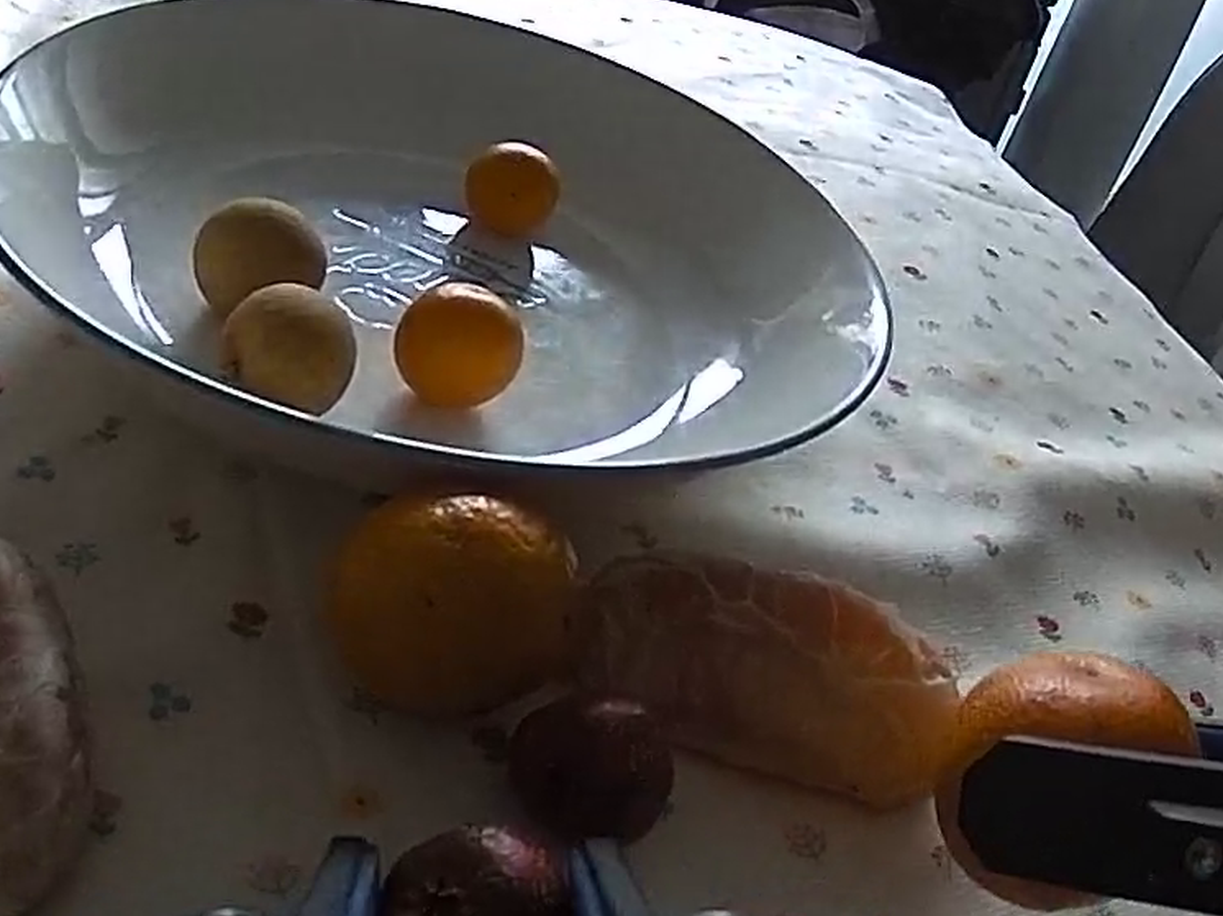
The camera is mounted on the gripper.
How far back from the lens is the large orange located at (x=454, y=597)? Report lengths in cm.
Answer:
I'd estimate 17.8 cm.
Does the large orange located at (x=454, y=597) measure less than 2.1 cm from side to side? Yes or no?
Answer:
no
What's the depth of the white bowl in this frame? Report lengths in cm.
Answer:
Its depth is about 29.8 cm.
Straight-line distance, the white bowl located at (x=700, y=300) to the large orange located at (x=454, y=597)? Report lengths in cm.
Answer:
They're about 15.2 cm apart.
